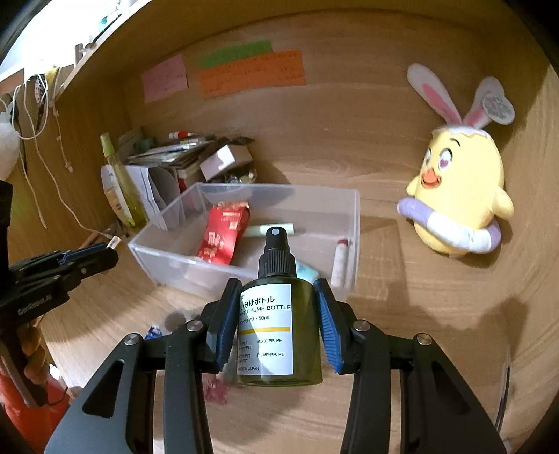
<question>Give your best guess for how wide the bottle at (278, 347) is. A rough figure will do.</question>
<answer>4 cm</answer>
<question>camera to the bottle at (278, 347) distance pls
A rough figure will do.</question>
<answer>8 cm</answer>
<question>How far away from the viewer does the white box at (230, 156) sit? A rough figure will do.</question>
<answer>34 cm</answer>
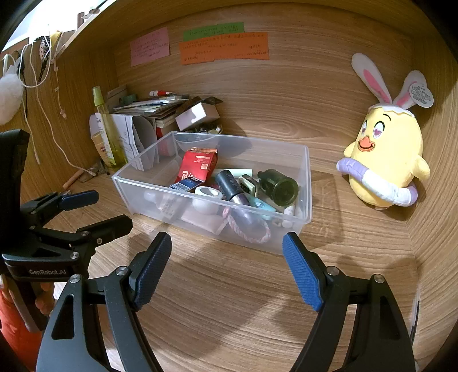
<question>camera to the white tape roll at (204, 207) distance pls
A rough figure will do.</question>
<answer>18 cm</answer>
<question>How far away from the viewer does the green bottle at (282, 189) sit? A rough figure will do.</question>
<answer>22 cm</answer>
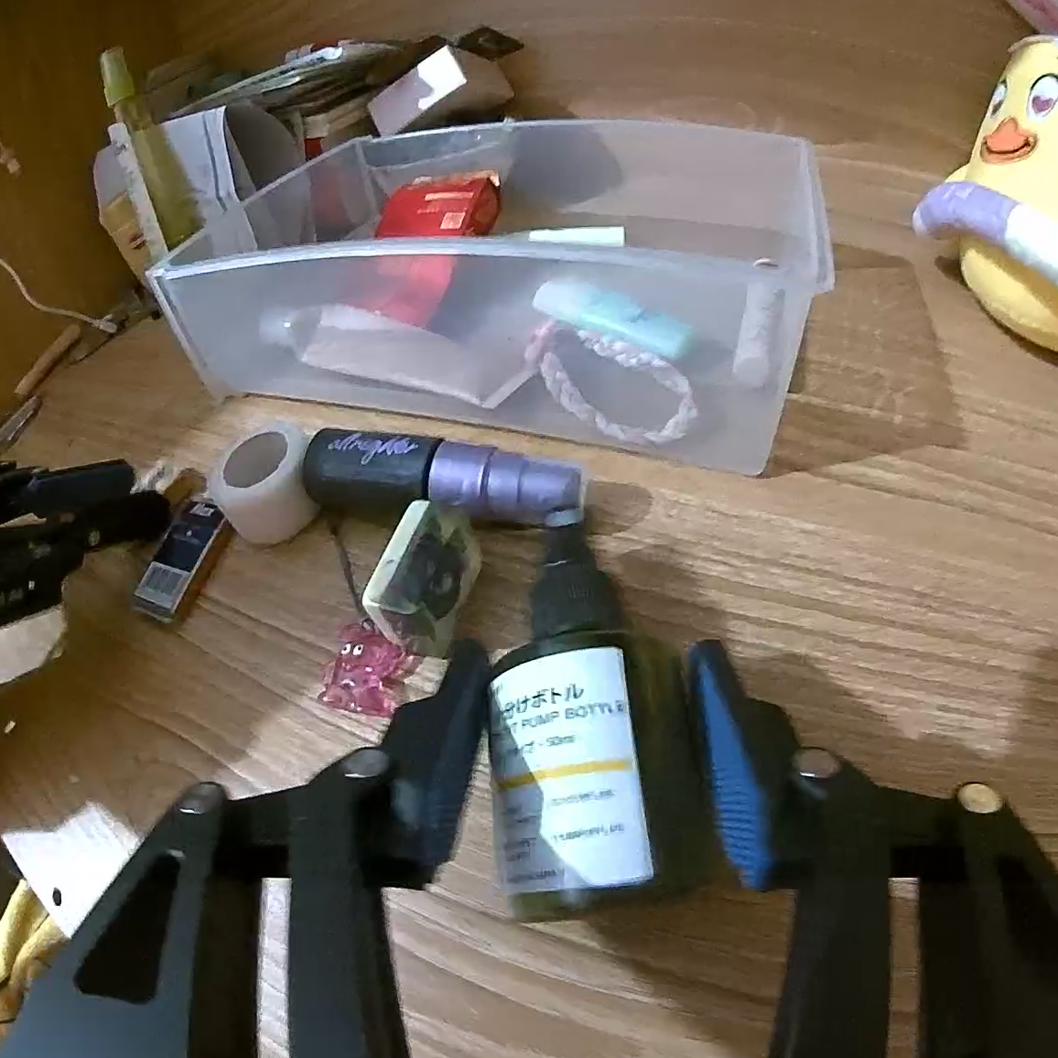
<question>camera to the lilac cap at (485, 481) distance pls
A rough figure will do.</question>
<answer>16 cm</answer>
